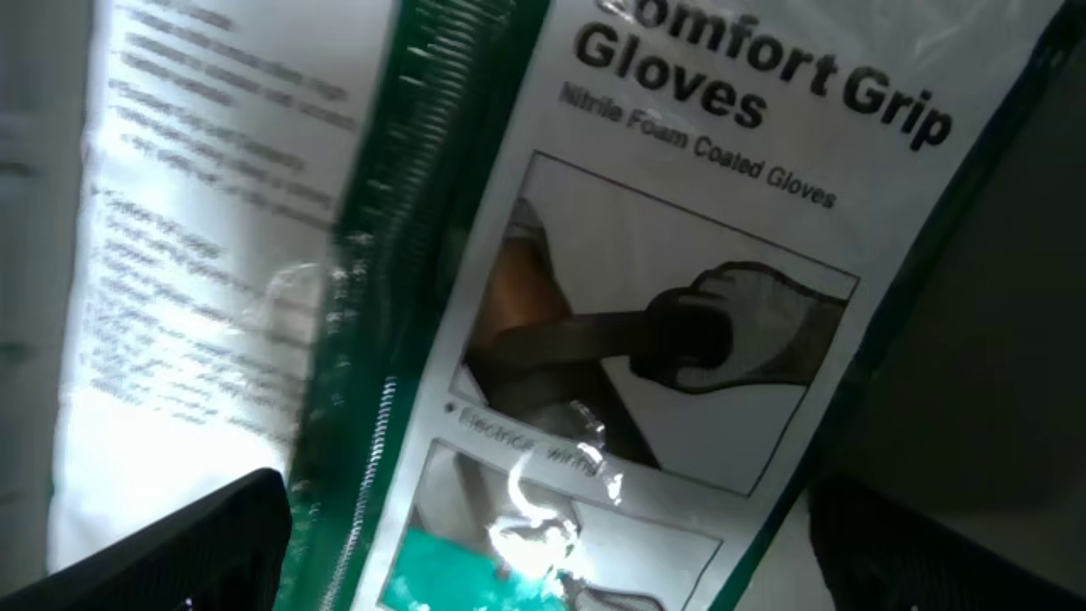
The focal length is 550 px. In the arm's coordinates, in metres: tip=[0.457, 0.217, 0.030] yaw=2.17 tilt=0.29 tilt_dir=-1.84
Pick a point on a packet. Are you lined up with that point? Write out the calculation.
Packet: at (518, 323)
Spot straight below the gripper: (542, 497)
Gap right in the picture ≈ -0.004 m
Gap up in the picture ≈ 0.031 m
Picture right, in the arm's axes = (cos(yaw), sin(yaw)) = (cos(2.17), sin(2.17)) = (-0.564, 0.826)
Picture up, in the arm's axes = (-sin(yaw), cos(yaw)) = (-0.826, -0.564)
Move = gap right * picture right + gap up * picture up = -0.004 * (-0.564, 0.826) + 0.031 * (-0.826, -0.564) = (-0.023, -0.021) m
Goal = tip + move = (0.457, 0.217) + (-0.023, -0.021) = (0.434, 0.196) m
Length of the move = sqrt((-0.023)^2 + (-0.021)^2) = 0.031 m
Lined up (within 0.02 m)? 0.031 >= 0.02, so no
